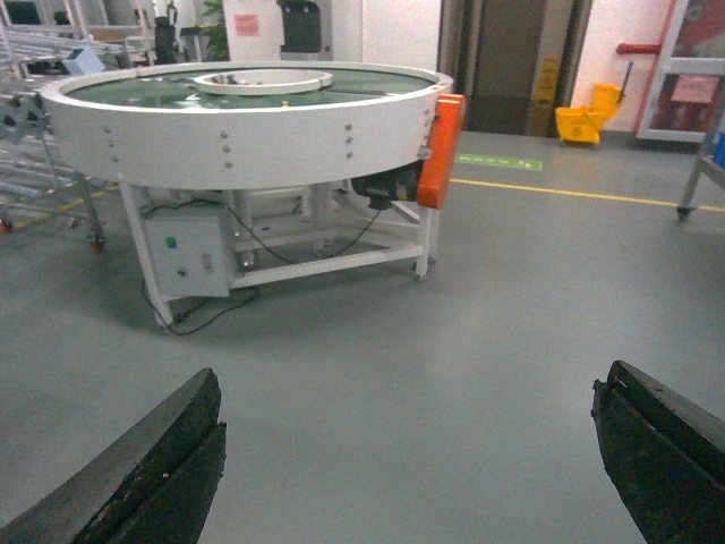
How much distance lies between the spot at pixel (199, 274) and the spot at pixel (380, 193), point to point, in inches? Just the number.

29.1

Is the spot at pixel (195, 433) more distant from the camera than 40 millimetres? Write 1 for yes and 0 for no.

1

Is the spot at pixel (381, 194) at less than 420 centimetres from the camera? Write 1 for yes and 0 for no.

1

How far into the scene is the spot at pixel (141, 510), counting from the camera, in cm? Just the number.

7.3

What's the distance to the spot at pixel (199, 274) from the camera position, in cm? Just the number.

160.0

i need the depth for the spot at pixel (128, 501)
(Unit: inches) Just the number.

2.8

